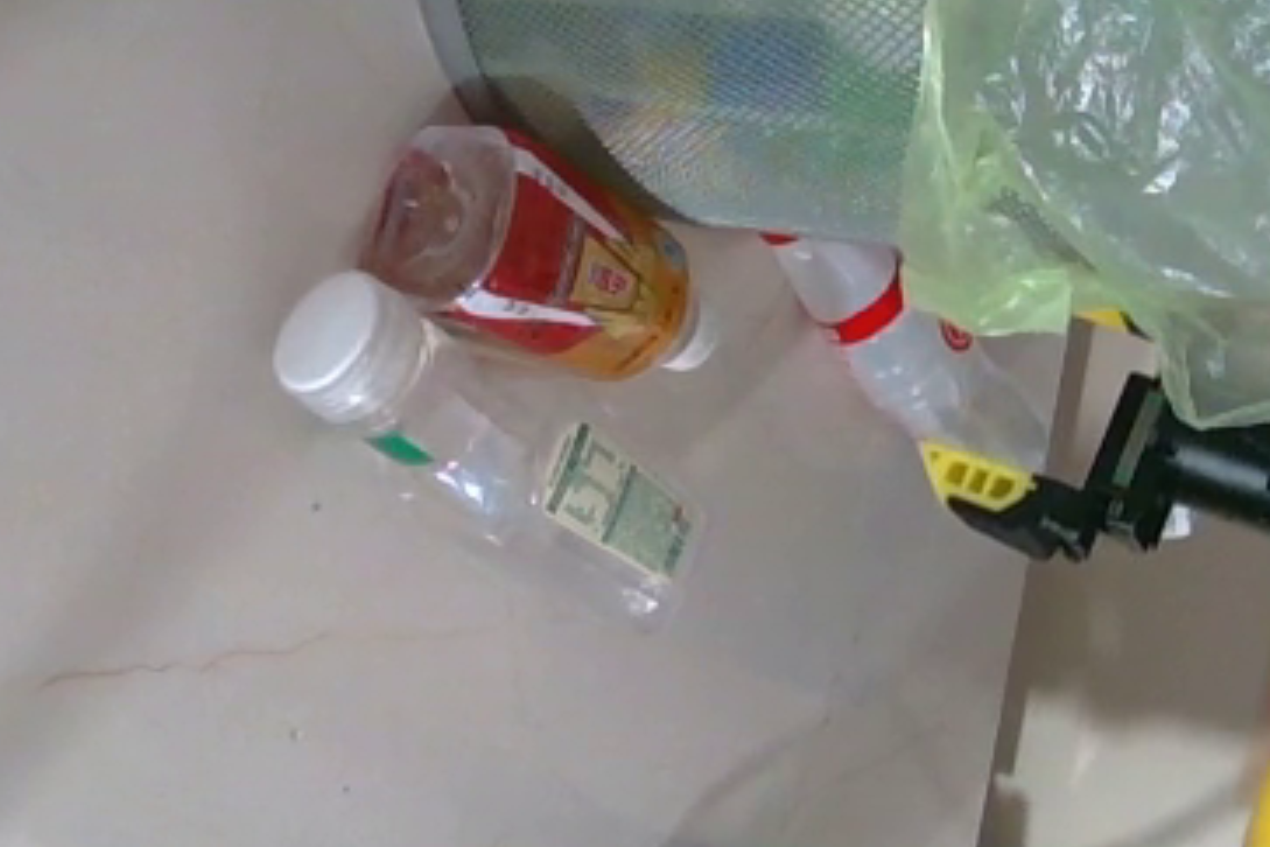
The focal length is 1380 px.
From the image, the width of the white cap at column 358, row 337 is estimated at 3.7 centimetres.
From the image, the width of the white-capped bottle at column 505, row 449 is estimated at 5.2 centimetres.
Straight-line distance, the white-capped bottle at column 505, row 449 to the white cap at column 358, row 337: 6.3 centimetres.
